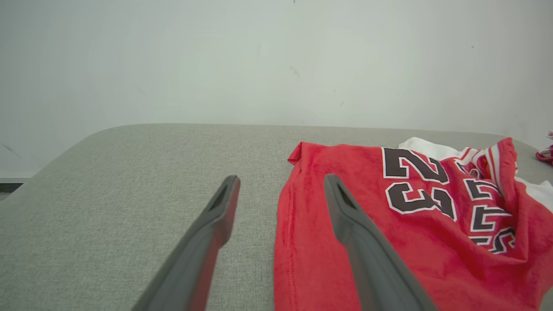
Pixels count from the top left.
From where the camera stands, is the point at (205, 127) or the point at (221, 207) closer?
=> In the comparison between the point at (205, 127) and the point at (221, 207), the closer to the camera is the point at (221, 207).
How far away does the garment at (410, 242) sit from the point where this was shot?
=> The estimated depth of the garment at (410, 242) from the camera is 8 in.
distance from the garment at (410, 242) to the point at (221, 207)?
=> The distance from the garment at (410, 242) to the point at (221, 207) is 8 in.
